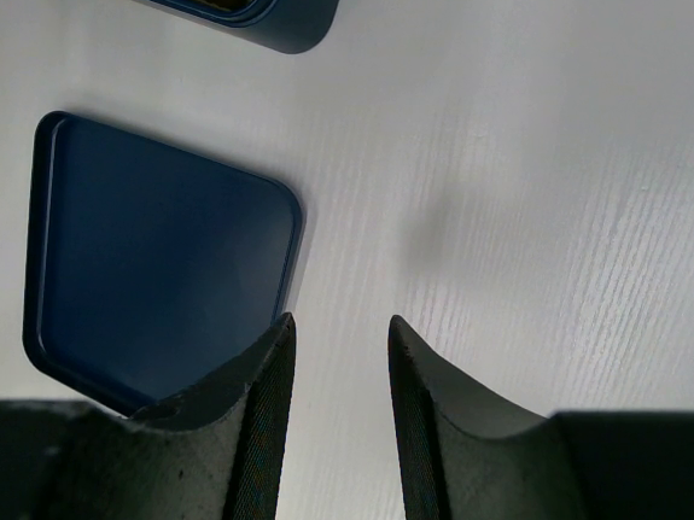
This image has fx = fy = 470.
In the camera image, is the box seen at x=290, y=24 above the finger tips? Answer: yes
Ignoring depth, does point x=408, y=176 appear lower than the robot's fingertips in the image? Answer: no
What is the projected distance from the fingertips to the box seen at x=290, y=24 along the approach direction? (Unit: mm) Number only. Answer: 128
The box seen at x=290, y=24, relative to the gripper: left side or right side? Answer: left
